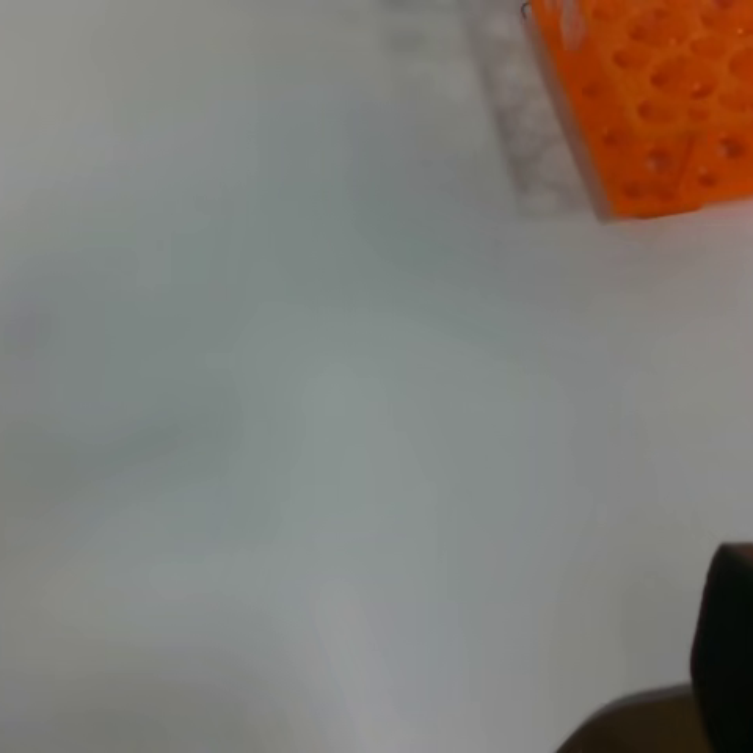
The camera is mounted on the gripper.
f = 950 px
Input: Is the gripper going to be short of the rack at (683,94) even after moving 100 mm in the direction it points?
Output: yes
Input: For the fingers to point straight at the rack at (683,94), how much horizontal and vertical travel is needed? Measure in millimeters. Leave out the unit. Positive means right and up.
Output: +142, +32
